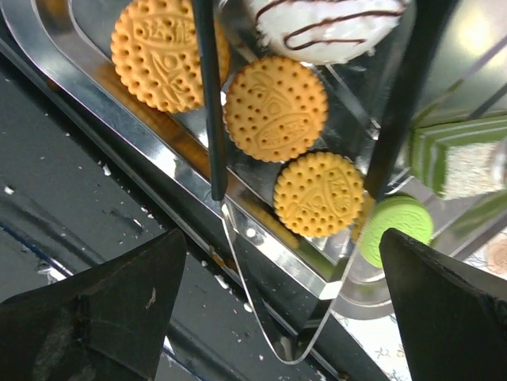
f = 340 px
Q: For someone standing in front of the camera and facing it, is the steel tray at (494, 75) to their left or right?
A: left
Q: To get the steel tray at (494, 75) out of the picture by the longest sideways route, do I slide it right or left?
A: left
